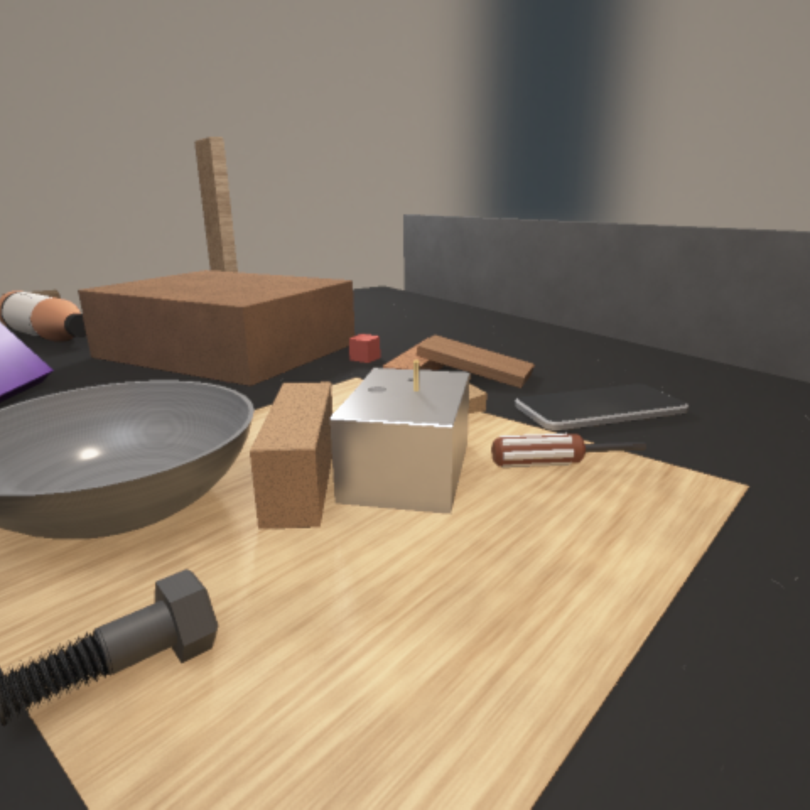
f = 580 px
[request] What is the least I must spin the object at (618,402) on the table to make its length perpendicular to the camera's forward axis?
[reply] 17°
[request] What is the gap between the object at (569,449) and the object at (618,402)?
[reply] 0.047m
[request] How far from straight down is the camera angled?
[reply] 70°
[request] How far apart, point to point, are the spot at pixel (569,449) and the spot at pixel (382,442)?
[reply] 0.141m
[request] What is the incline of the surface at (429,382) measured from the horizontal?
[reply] 0°
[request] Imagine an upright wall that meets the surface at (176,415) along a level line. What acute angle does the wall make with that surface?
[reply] 34°
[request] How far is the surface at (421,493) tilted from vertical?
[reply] 0°
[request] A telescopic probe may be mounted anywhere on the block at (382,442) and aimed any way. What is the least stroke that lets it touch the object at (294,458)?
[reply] 0.006m
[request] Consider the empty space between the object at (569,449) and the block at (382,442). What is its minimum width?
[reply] 0.020m
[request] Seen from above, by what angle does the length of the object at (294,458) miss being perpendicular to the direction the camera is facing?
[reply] 87°
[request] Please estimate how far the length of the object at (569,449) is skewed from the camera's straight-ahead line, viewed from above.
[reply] 86°
